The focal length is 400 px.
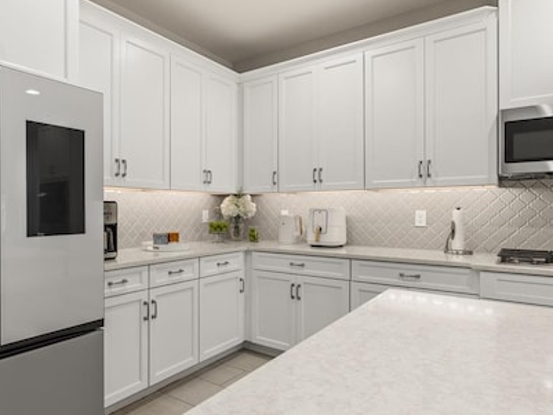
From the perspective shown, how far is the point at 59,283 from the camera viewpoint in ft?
5.50

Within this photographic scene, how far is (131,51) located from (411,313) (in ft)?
8.26

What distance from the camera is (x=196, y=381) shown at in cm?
289

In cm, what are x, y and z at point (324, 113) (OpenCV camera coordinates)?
(38, -77, 340)

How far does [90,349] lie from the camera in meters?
1.82

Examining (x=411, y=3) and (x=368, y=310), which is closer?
(x=368, y=310)

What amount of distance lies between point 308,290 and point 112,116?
1.89 meters

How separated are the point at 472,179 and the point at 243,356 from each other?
2.19 metres

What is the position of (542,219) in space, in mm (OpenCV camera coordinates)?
(1755, 85, 2899)

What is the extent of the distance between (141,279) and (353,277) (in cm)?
147

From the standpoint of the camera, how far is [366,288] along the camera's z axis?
289 cm

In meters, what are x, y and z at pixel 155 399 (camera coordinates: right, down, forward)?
(-0.81, 1.28, 2.60)

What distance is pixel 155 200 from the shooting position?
10.8ft

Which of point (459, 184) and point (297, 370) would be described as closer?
point (297, 370)

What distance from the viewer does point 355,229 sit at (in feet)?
11.7

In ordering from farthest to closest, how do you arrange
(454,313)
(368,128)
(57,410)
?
(368,128) > (57,410) > (454,313)

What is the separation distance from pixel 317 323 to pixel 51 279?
200cm

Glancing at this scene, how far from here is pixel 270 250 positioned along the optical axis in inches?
129

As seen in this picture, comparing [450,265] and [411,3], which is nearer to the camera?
[450,265]

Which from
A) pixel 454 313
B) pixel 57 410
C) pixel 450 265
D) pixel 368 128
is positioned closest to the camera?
pixel 454 313

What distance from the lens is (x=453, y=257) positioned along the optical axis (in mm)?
2831

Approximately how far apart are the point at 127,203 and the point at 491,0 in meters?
2.95

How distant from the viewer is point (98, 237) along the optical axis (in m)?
1.87
